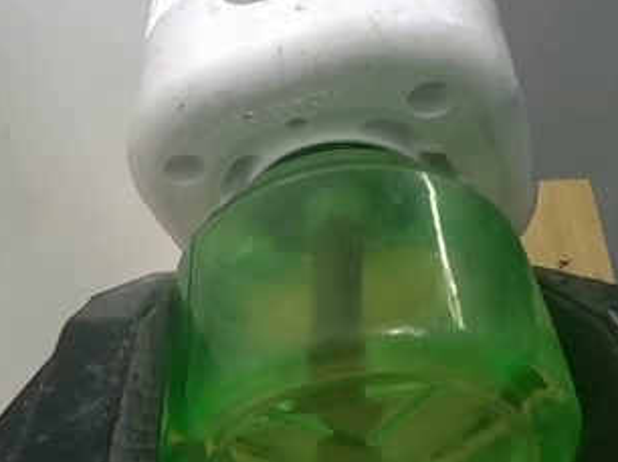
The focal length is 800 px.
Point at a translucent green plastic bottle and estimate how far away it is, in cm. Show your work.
Location: (372, 402)
Edges: (170, 354), (560, 354)
Apparent span = 560 - 170 = 390 px
Physical span ≈ 3.9 cm
Distance from the camera = focal length × physical span / apparent span = 800 × 3.9 / 390 = 8.0 cm
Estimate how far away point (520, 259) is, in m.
0.082
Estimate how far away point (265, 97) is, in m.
0.098
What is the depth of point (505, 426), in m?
0.076
